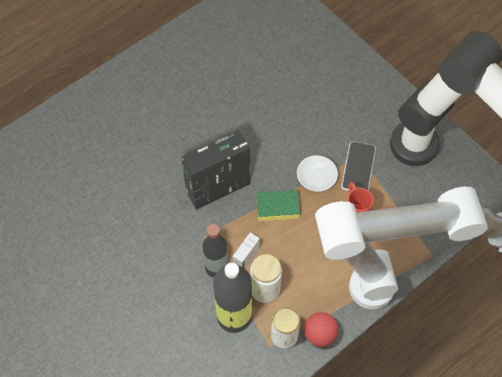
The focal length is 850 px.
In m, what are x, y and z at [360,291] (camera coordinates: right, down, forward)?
(0.274, 0.259, 2.126)

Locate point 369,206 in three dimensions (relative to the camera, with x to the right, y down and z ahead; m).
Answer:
(0.311, 0.046, 2.234)

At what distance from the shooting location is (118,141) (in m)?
2.369

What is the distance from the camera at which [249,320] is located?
2098mm

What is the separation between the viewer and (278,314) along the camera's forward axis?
6.586 feet

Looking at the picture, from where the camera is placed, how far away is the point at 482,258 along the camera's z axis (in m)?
2.926

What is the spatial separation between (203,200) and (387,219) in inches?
23.73

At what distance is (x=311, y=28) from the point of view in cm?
255.0

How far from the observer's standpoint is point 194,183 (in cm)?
214.1

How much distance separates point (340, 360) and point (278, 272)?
849 millimetres

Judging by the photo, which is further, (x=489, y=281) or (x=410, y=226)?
(x=489, y=281)

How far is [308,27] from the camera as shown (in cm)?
255.1

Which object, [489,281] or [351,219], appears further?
[489,281]

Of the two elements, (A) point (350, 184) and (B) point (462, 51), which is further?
(A) point (350, 184)

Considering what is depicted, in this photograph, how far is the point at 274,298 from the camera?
2140 millimetres

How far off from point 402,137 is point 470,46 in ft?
1.501

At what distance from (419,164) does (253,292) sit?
0.593 meters

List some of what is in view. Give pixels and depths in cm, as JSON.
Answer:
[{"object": "bowl", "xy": [317, 173], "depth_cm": 231.7}, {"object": "bottle", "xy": [233, 298], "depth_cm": 190.2}]
